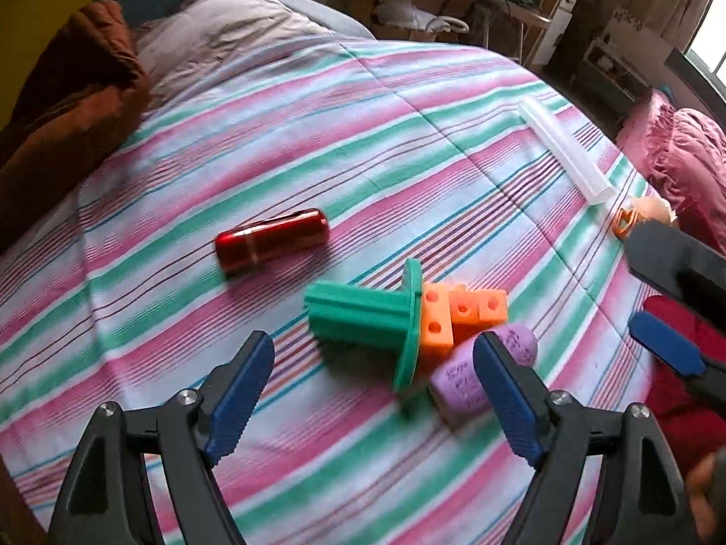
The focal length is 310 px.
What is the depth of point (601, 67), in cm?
153.2
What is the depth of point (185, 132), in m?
0.228
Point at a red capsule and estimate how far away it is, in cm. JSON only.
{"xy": [272, 240], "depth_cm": 17.4}
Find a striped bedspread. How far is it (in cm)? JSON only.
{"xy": [330, 110], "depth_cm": 26.4}
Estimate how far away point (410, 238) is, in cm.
21.2
